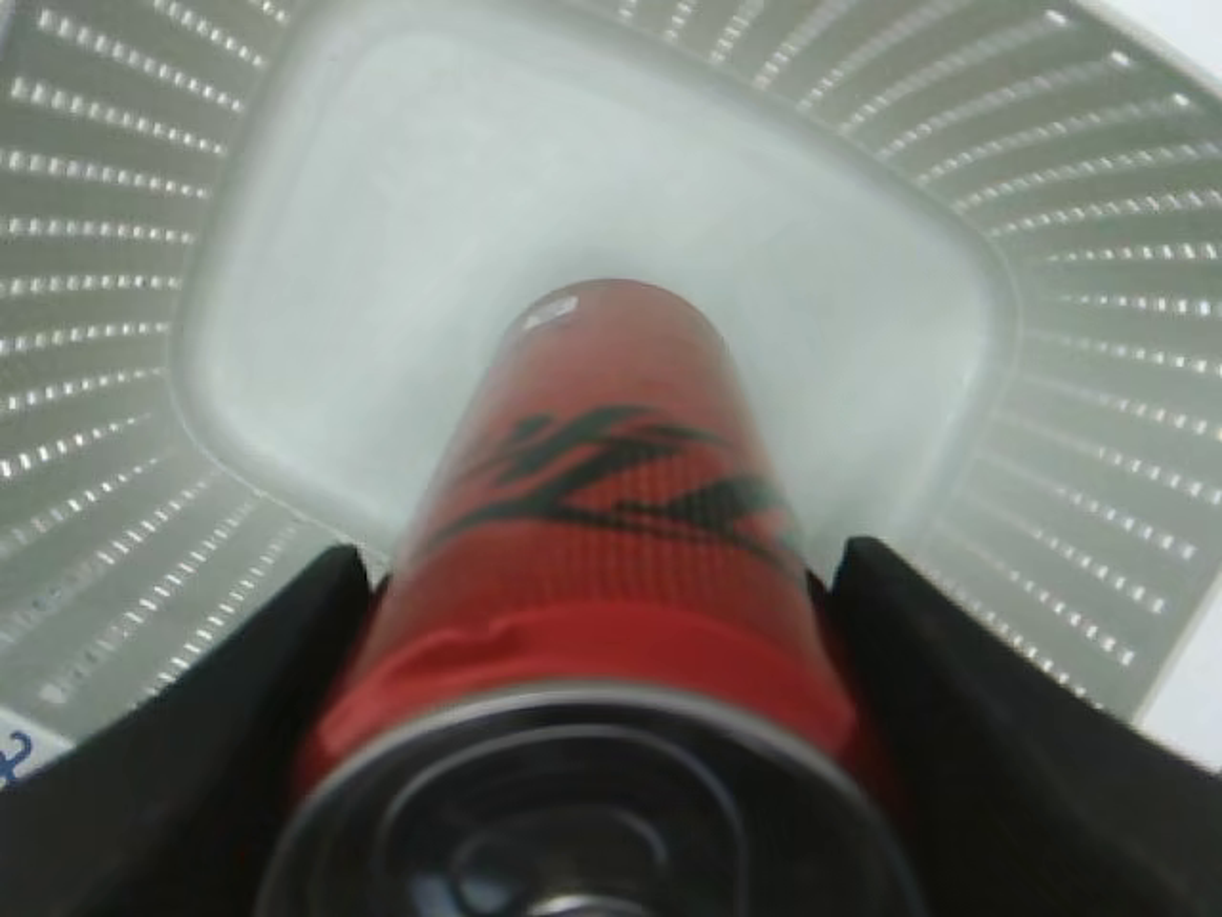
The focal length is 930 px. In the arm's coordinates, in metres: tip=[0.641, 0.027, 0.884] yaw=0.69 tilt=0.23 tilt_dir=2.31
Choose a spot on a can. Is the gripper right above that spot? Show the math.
Can: pixel (621, 497)
Spot straight below the gripper: (605, 620)
Offset right in the picture ≈ 0.002 m
Offset up in the picture ≈ 0.024 m
Picture right, in the arm's axes = (cos(yaw), sin(yaw)) = (cos(0.69), sin(0.69)) = (0.771, 0.637)
Picture up, in the arm's axes = (-sin(yaw), cos(yaw)) = (-0.637, 0.771)
Move = offset right × picture right + offset up × picture up = 0.002 × (0.771, 0.637) + 0.024 × (-0.637, 0.771) = (-0.014, 0.020) m
New position = tip + move = (0.641, 0.027) + (-0.014, 0.020) = (0.627, 0.047) m
Length of the move = √((-0.014)² + 0.020²) = 0.024 m
Lined up (within 0.02 m)? 0.024 ≥ 0.02, so no
